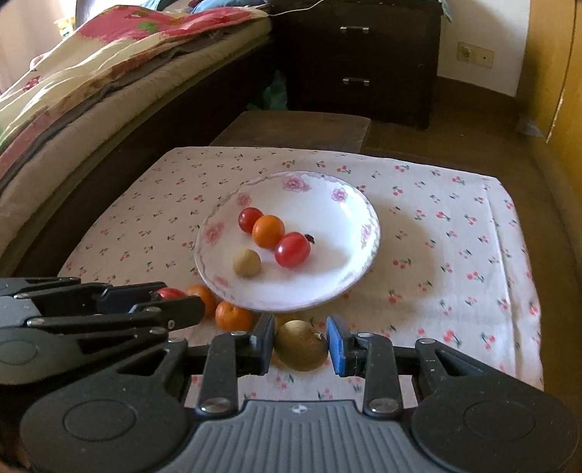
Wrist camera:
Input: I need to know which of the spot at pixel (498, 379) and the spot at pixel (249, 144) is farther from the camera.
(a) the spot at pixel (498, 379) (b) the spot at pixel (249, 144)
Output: (b)
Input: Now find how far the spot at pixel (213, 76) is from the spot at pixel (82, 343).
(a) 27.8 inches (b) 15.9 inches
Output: (a)
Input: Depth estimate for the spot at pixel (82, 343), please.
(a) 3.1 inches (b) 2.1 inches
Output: (a)
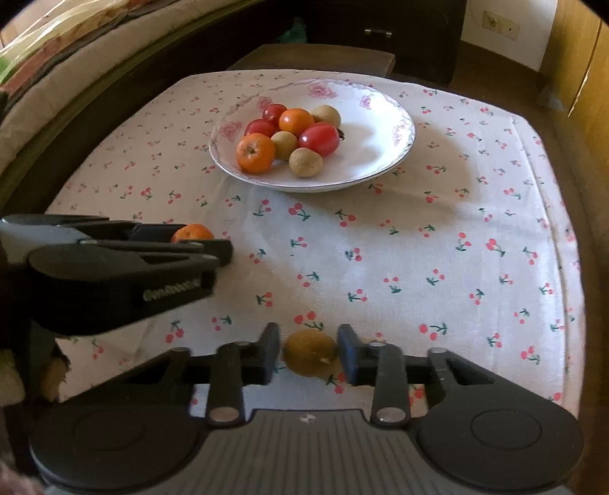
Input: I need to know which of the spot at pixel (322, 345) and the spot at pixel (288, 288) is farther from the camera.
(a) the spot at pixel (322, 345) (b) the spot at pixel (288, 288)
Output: (b)
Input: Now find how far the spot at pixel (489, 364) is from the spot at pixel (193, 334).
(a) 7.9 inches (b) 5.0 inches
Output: (a)
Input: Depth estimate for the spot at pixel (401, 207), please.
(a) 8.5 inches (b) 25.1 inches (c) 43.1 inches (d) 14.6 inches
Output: (a)
